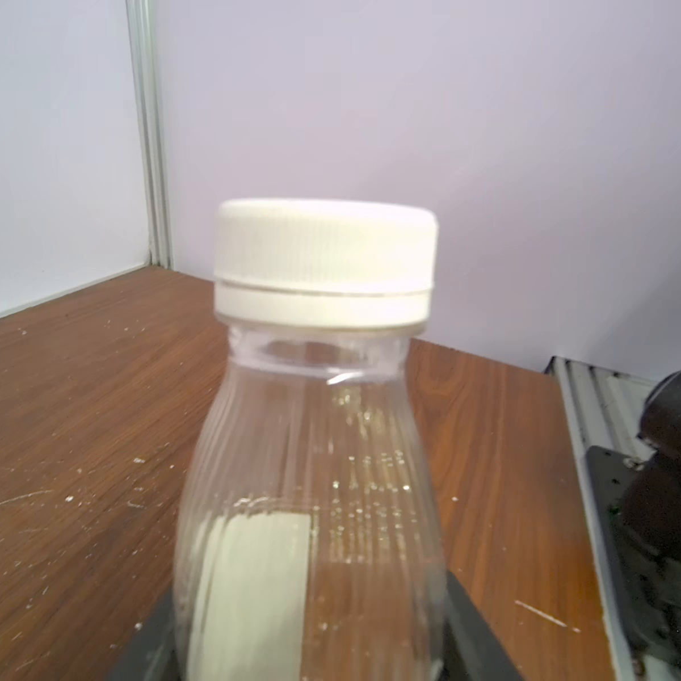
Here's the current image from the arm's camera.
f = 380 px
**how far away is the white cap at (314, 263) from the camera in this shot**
0.059 m

